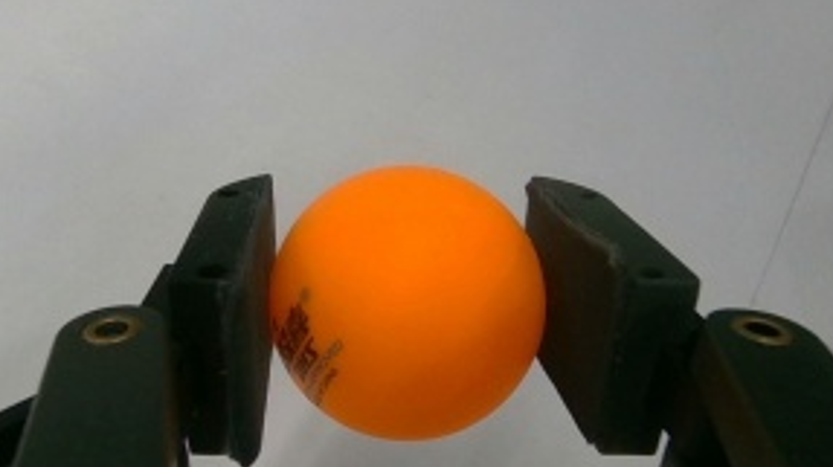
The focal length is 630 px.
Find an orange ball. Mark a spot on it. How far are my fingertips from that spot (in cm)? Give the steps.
Where the fingertips would meet: pixel (387, 257), depth: about 10.8 cm
Orange ball: pixel (404, 279), depth: about 7.9 cm
Ahead = object depth - fingertip depth = 7.9 - 10.8 = -2.9 cm
Right of the fingertips: about 0.1 cm
Down from the fingertips: about 0.4 cm
Total distance = sqrt(ahead^2 + right^2 + down^2) = sqrt((-2.9)^2 + 0.1^2 + 0.4^2) = 2.9 cm
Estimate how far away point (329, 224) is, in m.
0.085
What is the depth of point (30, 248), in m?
0.172
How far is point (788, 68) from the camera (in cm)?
23.9
